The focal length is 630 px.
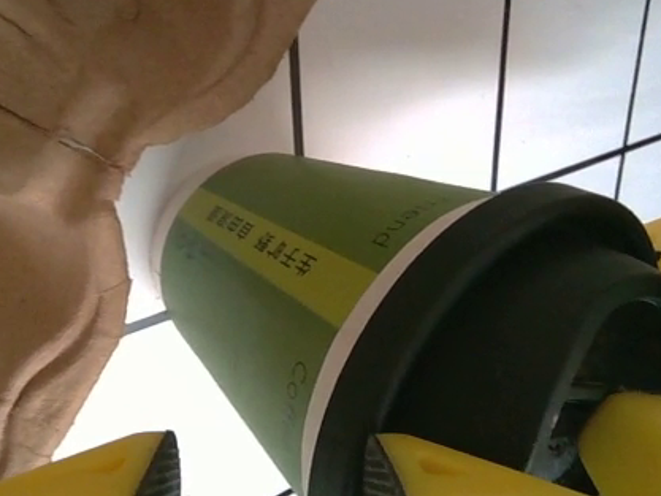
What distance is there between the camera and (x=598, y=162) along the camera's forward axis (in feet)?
1.057

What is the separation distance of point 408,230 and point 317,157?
10.5 cm

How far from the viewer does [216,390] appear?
0.712 ft

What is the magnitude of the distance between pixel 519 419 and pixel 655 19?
287mm

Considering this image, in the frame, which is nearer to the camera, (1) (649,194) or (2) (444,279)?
(2) (444,279)

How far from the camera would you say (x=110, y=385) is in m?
0.190

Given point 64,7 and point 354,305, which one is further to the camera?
point 64,7

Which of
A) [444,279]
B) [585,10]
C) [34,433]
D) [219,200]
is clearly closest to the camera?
[444,279]

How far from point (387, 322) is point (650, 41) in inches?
11.08

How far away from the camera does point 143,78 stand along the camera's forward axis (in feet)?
0.440

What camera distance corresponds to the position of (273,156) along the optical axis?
0.188 metres

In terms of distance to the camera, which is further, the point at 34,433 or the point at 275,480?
the point at 275,480

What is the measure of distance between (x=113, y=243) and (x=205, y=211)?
0.041 m

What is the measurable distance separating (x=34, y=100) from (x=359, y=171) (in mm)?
75

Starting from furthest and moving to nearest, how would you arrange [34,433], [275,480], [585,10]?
[585,10] > [275,480] > [34,433]

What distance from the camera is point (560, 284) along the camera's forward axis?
100mm

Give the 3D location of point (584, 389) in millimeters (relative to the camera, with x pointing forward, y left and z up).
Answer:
(118, -45, -25)

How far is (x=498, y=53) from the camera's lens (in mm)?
250

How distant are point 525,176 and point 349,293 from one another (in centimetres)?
20.1

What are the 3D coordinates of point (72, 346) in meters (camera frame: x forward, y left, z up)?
(0.132, 0.056, -0.022)

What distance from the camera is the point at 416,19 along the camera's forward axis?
0.718ft

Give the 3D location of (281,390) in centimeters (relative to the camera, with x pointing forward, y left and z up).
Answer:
(11.8, 0.9, -2.7)

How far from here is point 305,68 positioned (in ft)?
0.646
